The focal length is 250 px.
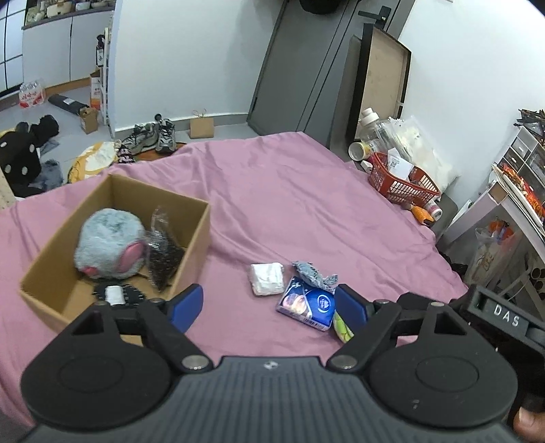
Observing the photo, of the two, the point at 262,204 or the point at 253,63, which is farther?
the point at 253,63

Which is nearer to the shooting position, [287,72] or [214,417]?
[214,417]

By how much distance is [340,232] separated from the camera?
0.452 meters

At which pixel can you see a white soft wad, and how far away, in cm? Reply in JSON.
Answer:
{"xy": [267, 279], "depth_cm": 32.3}

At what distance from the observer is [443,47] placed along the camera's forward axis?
61.2 cm

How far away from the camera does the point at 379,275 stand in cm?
39.7

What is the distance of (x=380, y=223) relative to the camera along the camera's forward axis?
1.644 feet

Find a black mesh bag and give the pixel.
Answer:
(164,259)

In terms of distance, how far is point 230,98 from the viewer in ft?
4.772

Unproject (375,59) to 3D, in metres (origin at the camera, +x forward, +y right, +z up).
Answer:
(0.645, 0.349, 0.551)

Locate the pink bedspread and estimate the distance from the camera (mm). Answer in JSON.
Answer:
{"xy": [290, 204], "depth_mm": 467}

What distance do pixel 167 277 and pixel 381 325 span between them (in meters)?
0.271

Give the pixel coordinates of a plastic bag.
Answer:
(491,252)

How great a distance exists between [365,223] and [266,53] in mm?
1380

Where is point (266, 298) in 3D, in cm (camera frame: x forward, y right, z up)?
(32.7, -0.5, -9.4)

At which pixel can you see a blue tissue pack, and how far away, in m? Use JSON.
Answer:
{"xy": [307, 303], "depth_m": 0.311}

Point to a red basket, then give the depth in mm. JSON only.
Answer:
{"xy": [404, 184], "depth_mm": 560}

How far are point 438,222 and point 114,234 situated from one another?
0.806 meters

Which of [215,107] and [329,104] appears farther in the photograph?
[215,107]

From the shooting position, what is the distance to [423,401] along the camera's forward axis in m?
0.039

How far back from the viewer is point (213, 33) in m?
1.033

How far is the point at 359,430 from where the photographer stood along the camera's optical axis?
0.036 m

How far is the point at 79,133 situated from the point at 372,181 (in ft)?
5.133
